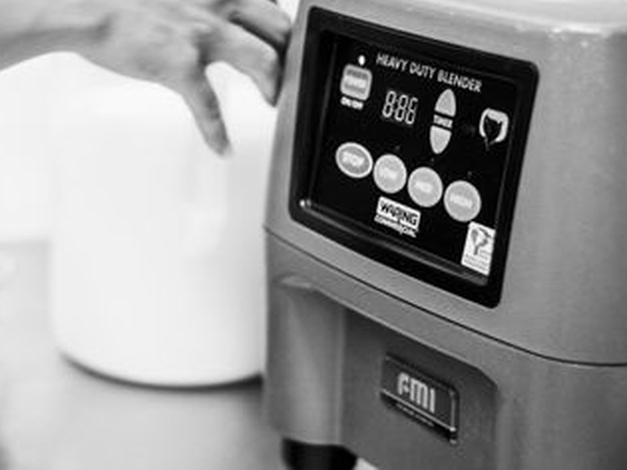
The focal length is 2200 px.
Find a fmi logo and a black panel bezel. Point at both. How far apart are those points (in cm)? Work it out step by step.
Fmi logo: at (420, 397), depth: about 103.2 cm
Black panel bezel: at (377, 237), depth: about 101.1 cm
Offset in the image plane: about 7.9 cm
Depth offset = 103.2 - 101.1 = 2.1 cm
Straight-line distance = sqrt(offset in the image plane^2 + depth offset^2) = sqrt(7.9^2 + 2.1^2) = 8.2 cm
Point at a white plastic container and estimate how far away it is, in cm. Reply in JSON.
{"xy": [162, 237], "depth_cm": 120.4}
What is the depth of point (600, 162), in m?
0.915
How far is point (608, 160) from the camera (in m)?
0.915
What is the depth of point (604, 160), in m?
0.915
